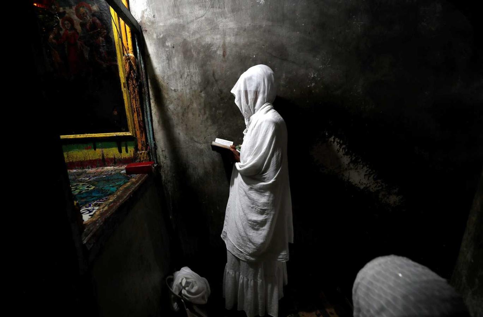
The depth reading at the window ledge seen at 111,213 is 1.31 metres.
